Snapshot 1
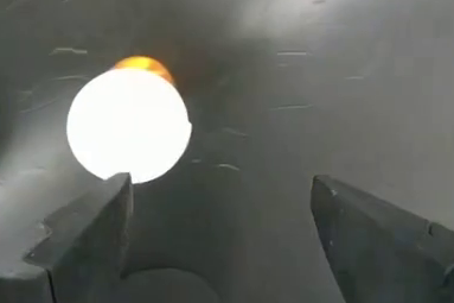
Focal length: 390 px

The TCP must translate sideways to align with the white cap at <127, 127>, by 3.3 centimeters to the left.
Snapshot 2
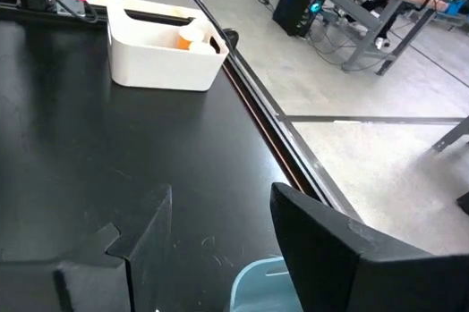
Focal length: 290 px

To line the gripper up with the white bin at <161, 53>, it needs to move 6.9 centimeters to the left.
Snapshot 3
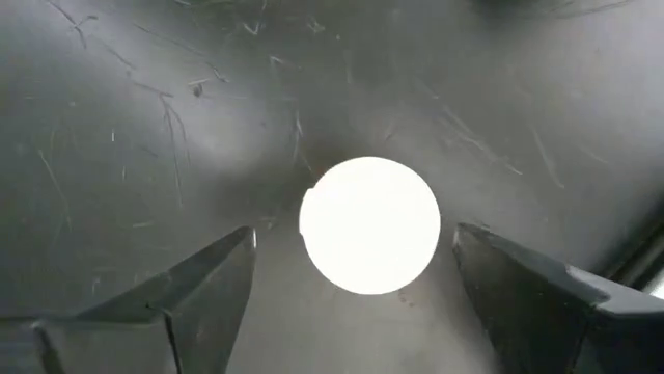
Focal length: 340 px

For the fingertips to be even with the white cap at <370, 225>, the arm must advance 0.6 centimeters.
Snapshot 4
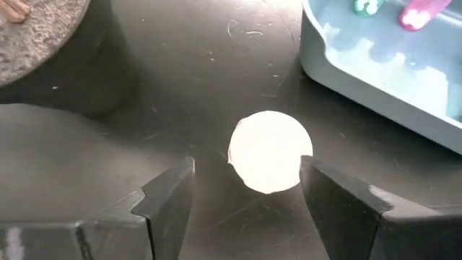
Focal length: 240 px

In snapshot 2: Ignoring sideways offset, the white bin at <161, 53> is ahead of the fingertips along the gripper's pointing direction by 37.3 centimeters.
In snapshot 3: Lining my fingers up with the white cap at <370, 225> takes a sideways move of 0.3 centimeters to the right.
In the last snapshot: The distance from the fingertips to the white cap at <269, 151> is 2.5 centimeters.
